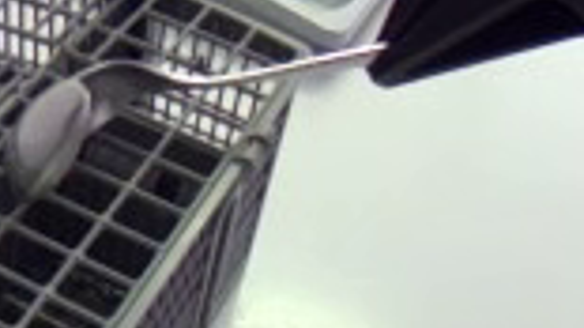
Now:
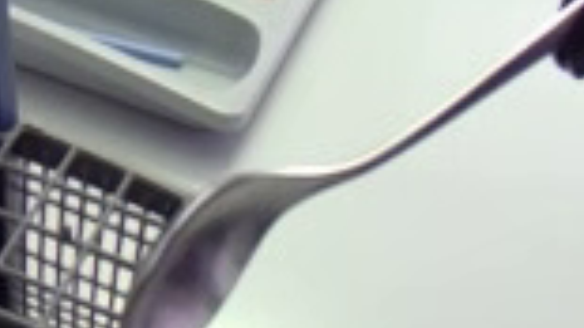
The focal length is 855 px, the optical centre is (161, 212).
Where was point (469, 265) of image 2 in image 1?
[539, 186]
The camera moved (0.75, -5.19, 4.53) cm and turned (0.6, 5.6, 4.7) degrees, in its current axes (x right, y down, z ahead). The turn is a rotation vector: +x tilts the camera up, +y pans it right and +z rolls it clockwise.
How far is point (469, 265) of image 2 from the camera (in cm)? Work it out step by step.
Same point in image 1: (539, 186)
Lens distortion: too large to triangulate
Depth ≈ 40.8 cm
